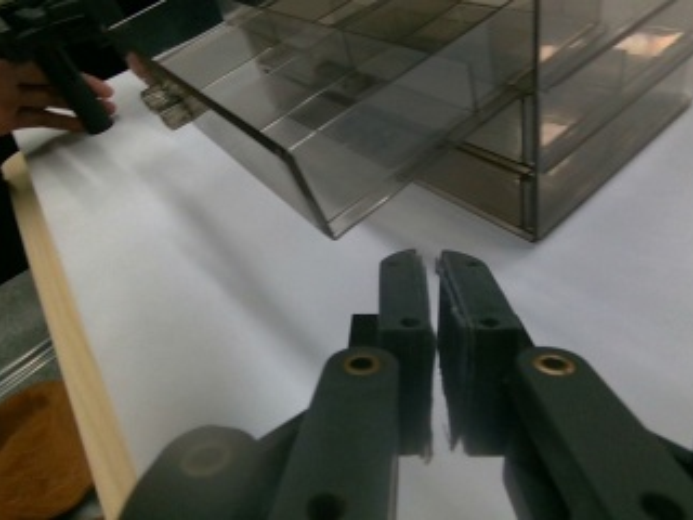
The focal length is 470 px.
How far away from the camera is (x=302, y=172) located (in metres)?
0.121

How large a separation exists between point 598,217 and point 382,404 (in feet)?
0.582

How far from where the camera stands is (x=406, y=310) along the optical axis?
8.1 cm

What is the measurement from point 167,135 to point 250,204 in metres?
0.149

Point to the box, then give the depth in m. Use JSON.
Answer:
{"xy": [449, 98], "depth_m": 0.142}

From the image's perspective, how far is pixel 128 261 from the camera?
0.913 ft

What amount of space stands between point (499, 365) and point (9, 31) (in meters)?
0.385

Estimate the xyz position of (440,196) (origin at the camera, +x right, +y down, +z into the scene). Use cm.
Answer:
(4.8, -3.2, 23.6)

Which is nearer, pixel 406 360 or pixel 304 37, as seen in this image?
pixel 406 360

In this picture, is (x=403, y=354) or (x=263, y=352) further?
(x=263, y=352)

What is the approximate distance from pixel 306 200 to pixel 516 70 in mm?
83

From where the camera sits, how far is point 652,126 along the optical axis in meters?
0.213

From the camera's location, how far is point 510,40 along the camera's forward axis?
14.2 cm

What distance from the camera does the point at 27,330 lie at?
1.453m

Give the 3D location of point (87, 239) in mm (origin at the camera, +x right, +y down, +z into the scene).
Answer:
(-161, -13, 309)

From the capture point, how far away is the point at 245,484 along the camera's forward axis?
52 mm

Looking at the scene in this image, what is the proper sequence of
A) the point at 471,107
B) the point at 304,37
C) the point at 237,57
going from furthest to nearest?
the point at 237,57
the point at 304,37
the point at 471,107

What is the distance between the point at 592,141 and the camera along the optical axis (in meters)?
0.187
